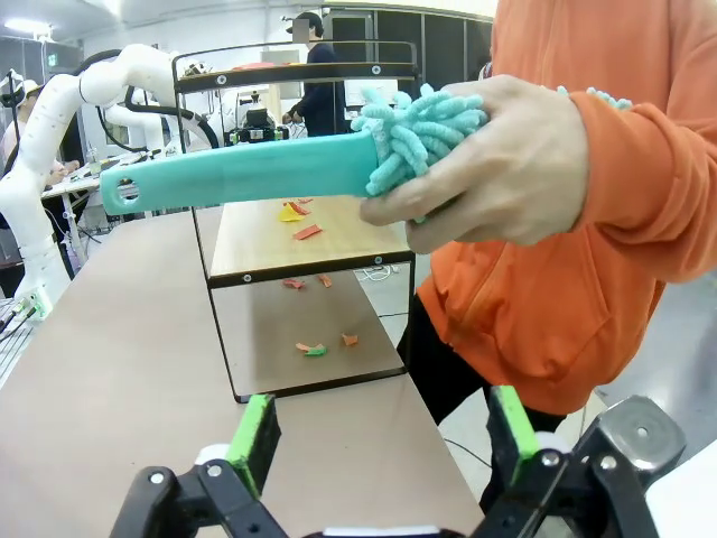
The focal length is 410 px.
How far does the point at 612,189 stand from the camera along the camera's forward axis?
189mm

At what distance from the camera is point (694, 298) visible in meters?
2.050

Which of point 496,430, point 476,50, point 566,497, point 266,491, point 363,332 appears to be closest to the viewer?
point 566,497

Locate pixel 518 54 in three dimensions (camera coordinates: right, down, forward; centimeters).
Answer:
(19.1, -25.3, 38.3)

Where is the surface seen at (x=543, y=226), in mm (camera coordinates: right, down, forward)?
(107, -29, 204)

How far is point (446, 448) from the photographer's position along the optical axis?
0.361 meters

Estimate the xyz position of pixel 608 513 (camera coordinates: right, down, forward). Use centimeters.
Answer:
(6.1, 5.4, 7.0)

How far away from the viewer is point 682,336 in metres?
1.763

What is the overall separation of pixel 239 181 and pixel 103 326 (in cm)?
58.2

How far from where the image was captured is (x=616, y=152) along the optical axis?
181mm

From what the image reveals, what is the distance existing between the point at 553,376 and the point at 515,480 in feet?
1.346

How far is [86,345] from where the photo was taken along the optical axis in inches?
22.88

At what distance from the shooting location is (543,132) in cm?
18.3

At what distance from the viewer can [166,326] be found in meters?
0.610

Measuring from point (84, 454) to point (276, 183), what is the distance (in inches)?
16.13

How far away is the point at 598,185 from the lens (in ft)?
0.611

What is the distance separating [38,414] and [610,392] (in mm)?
1982

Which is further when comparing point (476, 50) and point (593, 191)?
point (476, 50)

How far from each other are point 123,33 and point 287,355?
5.553m

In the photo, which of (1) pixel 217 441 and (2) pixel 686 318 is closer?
(1) pixel 217 441

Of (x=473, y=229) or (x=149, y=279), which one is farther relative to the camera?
(x=149, y=279)

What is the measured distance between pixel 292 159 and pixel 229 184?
3.6 cm

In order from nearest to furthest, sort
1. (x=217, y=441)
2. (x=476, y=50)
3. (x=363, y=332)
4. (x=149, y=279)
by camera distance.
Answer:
(x=217, y=441), (x=363, y=332), (x=149, y=279), (x=476, y=50)
